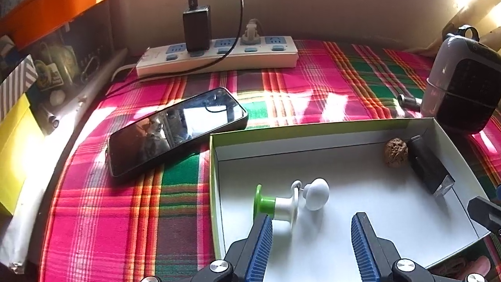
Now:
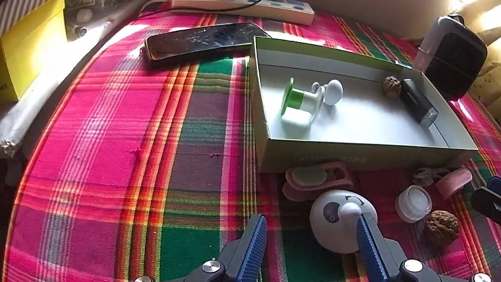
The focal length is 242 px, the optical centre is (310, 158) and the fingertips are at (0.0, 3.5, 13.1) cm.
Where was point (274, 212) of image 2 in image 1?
out of view
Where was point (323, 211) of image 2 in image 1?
out of view
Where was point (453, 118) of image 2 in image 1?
[473, 174]
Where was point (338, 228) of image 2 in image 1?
out of view
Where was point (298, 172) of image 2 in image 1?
out of view
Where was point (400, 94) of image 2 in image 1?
[407, 159]
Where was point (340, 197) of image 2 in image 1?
out of view
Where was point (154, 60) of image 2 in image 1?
[115, 177]
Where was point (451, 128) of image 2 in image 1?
[470, 190]
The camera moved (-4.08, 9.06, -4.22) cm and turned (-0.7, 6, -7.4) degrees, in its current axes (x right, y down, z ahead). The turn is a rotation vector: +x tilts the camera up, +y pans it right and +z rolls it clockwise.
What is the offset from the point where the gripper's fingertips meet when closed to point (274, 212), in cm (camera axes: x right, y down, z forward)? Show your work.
Match in image 1: out of view, so can't triangulate
Depth by eye ≈ 15.2 cm
Right of the camera = (x - centre x) × depth / focal length = (274 - 310) × 15.2 / 242 = -2.3 cm
Down from the camera = (y - centre y) × depth / focal length = (212 - 158) × 15.2 / 242 = 3.4 cm
From the fingertips = (right, down, depth) - fingertips = (-2.3, 3.4, 15.2) - (0.0, 3.5, 13.1) = (-2.3, -0.1, 2.1) cm
If I closed now, would that point be between the fingertips? no
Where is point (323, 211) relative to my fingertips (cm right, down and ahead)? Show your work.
Match in image 1: out of view, so can't triangulate
Depth by eye ≈ 14.2 cm
Right of the camera = (x - centre x) × depth / focal length = (323 - 310) × 14.2 / 242 = 0.8 cm
Down from the camera = (y - centre y) × depth / focal length = (211 - 158) × 14.2 / 242 = 3.1 cm
From the fingertips = (right, down, depth) - fingertips = (0.8, 3.1, 14.2) - (0.0, 3.5, 13.1) = (0.8, -0.4, 1.1) cm
If I closed now, would that point be between the fingertips? maybe
